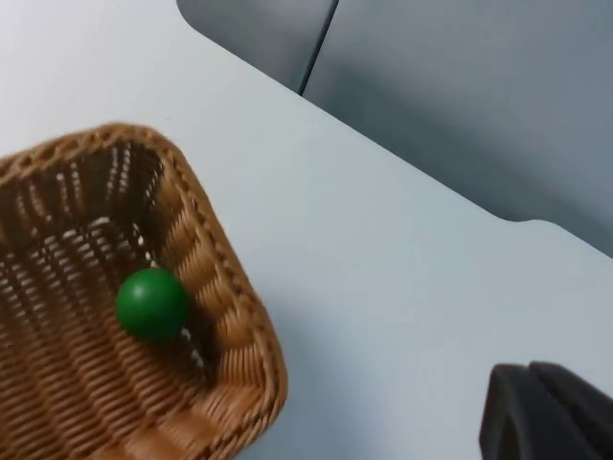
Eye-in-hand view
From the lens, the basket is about 406 mm away.
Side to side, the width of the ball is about 46 mm.
